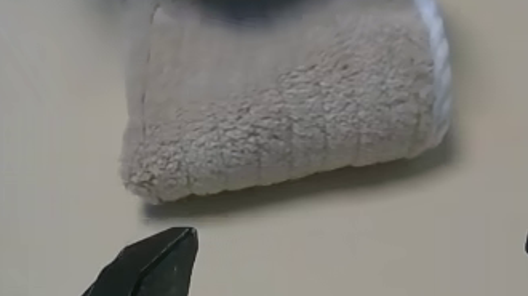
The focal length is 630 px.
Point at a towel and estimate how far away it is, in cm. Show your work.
Position in the image: (290, 61)
Edges: (129, 87), (441, 26)
Size in the image = √((441 − 129)² + (87 − 26)²) = 318 px
Actual size ≈ 13.0 cm
Depth = focal length × actual size ÷ size in the image = 630 × 13.0 ÷ 318 = 25.8 cm
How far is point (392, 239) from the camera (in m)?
0.24
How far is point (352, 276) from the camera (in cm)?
23.2
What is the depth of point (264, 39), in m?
0.26
